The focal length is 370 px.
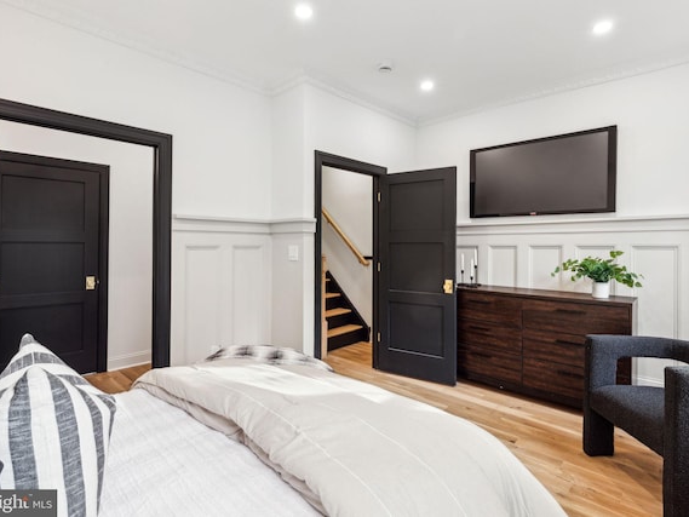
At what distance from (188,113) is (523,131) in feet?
9.74

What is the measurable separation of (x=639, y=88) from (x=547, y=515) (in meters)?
3.30

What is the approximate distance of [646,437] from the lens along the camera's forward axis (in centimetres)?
169

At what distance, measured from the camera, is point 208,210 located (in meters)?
3.09

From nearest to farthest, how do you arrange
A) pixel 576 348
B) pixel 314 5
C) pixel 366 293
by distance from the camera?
pixel 314 5, pixel 576 348, pixel 366 293

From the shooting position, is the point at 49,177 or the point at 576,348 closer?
the point at 576,348

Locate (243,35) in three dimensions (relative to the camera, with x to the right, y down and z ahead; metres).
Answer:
(-0.69, -1.54, 2.62)

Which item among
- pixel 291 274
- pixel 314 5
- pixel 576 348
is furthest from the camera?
pixel 291 274

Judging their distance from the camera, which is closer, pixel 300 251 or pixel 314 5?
pixel 314 5

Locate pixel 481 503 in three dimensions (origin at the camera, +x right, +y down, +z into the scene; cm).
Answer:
(34, 60, 90)

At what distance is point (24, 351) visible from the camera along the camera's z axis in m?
1.11

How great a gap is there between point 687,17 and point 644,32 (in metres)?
0.22

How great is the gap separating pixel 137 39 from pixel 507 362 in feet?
12.2

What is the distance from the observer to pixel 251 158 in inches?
132

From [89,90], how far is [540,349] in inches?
146

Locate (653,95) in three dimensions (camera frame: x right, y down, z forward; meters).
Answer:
(2.42, -1.28, 2.82)

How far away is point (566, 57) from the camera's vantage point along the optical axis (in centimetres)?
279

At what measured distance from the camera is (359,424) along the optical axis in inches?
42.7

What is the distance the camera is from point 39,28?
91.6 inches

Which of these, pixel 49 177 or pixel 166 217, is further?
pixel 49 177

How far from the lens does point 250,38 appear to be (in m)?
2.65

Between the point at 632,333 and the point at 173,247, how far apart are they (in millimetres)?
3388

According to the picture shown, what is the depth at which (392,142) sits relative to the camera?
4.00 m
